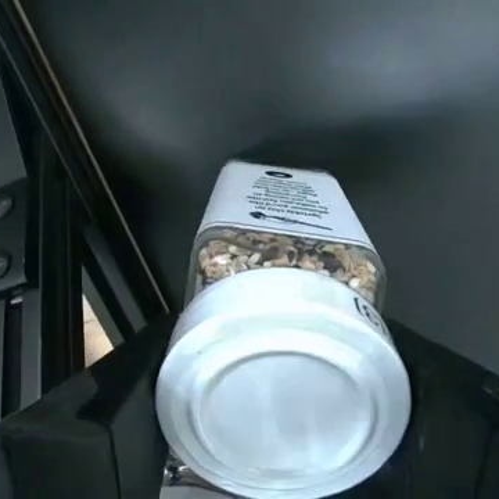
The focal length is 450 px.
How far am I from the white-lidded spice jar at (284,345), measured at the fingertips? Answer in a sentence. The white-lidded spice jar at (284,345) is located 3 centimeters from the end effector's fingertips.
